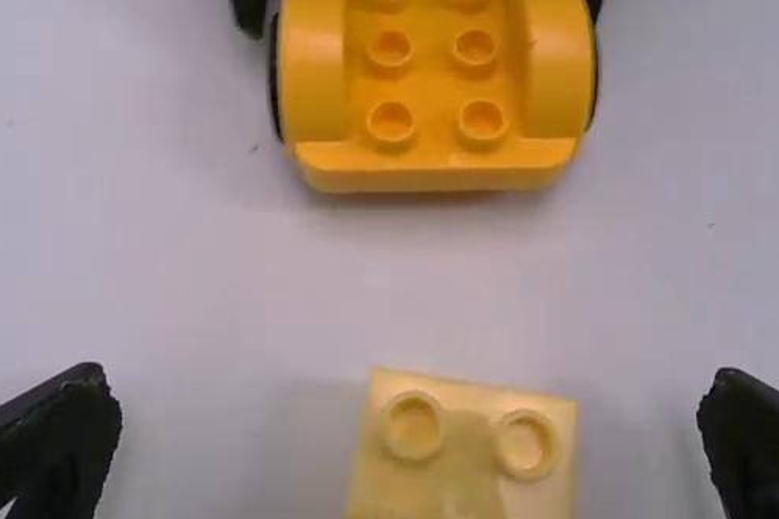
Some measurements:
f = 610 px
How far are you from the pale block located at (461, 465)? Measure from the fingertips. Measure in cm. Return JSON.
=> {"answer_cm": 1.2}
